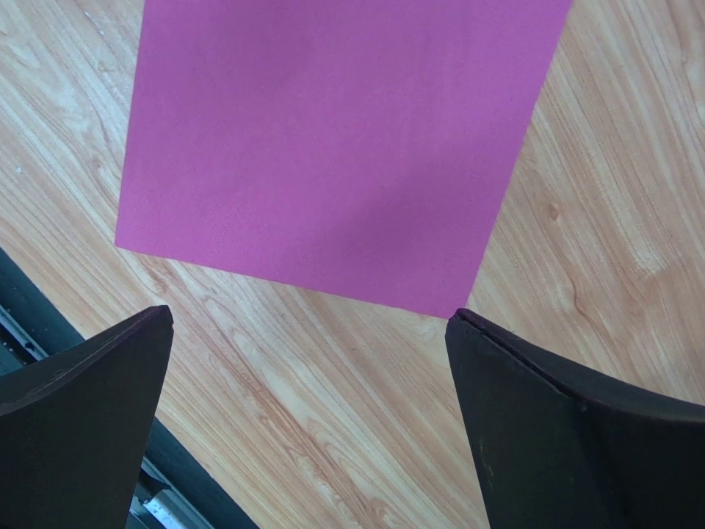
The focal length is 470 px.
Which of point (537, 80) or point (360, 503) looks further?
point (360, 503)

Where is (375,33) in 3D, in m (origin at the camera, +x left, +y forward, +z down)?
(-0.011, 0.232, -0.113)

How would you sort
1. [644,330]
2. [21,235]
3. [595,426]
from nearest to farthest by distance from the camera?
1. [595,426]
2. [21,235]
3. [644,330]

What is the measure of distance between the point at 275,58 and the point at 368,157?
0.068 meters

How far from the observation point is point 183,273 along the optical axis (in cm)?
25.7

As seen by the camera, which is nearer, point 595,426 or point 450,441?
point 595,426

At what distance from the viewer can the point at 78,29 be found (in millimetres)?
216

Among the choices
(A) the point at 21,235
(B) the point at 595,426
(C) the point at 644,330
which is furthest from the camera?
(C) the point at 644,330

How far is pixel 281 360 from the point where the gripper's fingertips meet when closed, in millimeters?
139

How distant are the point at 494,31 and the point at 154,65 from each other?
0.168m

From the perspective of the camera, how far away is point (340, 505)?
31.6cm

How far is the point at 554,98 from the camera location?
25.2 cm

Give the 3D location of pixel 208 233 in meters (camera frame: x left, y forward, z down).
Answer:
(0.079, 0.252, -0.017)

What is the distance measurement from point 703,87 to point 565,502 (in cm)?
26.2

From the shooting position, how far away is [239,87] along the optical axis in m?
0.232

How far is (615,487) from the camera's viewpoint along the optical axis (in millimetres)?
70

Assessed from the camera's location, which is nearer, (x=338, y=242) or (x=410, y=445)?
(x=338, y=242)

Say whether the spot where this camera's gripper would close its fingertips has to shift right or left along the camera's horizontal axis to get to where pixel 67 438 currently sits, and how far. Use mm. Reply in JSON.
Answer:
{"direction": "left", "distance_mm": 38}

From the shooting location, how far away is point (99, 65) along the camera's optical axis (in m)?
0.222

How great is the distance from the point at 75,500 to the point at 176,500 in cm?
25.3

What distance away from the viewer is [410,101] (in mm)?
244

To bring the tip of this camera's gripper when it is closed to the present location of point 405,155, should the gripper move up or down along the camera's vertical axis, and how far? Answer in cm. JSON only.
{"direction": "up", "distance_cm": 7.4}

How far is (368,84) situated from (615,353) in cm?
21.8

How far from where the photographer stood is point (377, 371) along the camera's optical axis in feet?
0.946

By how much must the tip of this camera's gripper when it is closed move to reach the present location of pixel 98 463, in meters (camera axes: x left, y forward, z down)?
(0.039, -0.053, 0.026)

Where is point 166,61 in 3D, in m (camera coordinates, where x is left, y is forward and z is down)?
(0.092, 0.224, -0.100)
